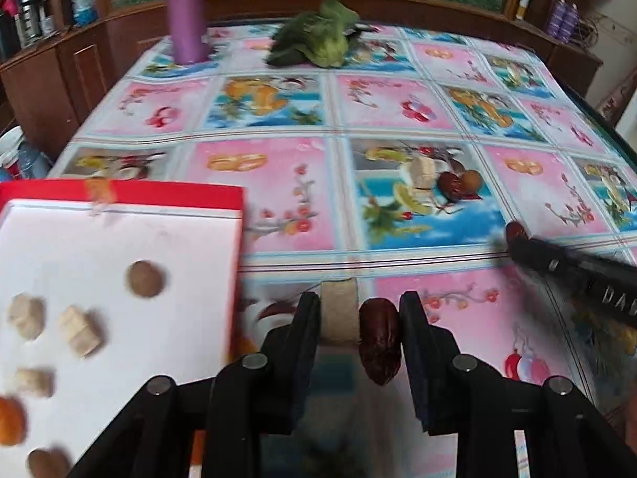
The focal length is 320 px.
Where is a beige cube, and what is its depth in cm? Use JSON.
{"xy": [339, 315], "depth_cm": 10.4}
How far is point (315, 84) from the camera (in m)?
0.365
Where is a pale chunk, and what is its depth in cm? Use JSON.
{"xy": [423, 178], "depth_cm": 27.1}
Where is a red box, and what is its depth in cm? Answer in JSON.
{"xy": [115, 189], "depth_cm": 18.1}
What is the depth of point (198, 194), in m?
0.199
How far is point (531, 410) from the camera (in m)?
0.062
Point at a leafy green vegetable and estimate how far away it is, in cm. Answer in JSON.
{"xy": [321, 38], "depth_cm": 36.1}
